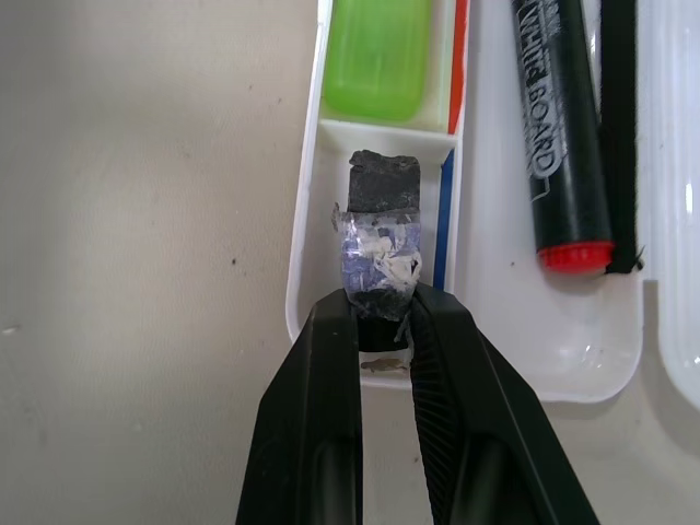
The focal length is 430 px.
[request] How far off is the small black block @ (383, 235) from whoever took this picture? Roughly is fine.
[reply] 92 millimetres
[request] Compute the depth of the spot at (592, 175) in camera coordinates. Roughly is fine.
[reply] 106 millimetres
[request] Straight-line distance, the small black block @ (383, 235) to the spot at (291, 23)? Roughly is fine.
[reply] 82 millimetres
[request] distance from the spot at (595, 269) to the spot at (155, 333)? Roughly is fine.
[reply] 115 millimetres
[request] Compute the depth of the spot at (125, 389) in camera coordinates. Roughly is fine.
[reply] 112 millimetres
[request] Along the viewing direction, how far away is the spot at (657, 436)? Roughly is fine.
[reply] 114 millimetres
